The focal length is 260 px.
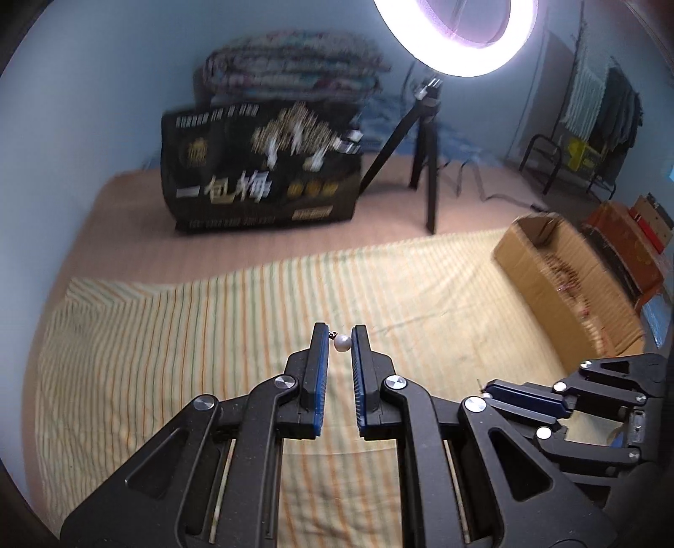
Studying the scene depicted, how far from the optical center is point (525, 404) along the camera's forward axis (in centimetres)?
10.0

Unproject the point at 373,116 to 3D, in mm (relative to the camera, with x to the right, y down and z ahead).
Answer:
(121, -514, 780)

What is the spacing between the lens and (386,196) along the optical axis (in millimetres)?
386

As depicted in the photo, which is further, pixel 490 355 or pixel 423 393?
pixel 490 355

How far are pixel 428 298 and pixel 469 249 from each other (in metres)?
0.115

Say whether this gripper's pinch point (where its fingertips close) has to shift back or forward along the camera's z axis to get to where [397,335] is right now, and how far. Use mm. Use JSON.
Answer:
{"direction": "forward", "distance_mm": 90}

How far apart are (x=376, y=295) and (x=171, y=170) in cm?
26.0

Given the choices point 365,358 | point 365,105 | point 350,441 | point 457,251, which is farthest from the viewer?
point 365,105

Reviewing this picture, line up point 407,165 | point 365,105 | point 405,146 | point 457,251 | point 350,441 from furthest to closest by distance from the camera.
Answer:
point 365,105, point 405,146, point 407,165, point 457,251, point 350,441

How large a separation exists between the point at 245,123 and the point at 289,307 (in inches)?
7.81

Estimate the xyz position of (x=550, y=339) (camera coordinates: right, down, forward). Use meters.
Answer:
(0.246, 0.084, 0.215)

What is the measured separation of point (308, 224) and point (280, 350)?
163mm

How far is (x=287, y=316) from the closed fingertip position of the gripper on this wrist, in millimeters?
104

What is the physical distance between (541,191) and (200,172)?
6.539ft

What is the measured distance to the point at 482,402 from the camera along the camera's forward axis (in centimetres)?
6.6

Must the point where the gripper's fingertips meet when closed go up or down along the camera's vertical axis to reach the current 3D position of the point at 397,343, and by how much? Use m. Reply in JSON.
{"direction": "down", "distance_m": 0.033}

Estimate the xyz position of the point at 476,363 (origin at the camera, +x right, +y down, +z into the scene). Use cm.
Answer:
(12.9, 9.0, 20.4)

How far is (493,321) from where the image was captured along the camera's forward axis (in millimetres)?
236

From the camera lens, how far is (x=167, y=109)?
21.61 inches

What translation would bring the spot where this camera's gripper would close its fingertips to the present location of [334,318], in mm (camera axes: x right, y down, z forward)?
(-2, 12, 97)

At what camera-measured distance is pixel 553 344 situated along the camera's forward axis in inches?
8.36

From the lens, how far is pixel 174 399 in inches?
6.06

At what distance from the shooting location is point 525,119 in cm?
143.9

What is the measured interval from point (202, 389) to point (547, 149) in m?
2.506

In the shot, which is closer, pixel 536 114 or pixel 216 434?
pixel 216 434

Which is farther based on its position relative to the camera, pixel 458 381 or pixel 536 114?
pixel 536 114

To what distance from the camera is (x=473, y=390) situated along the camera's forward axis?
0.185 m
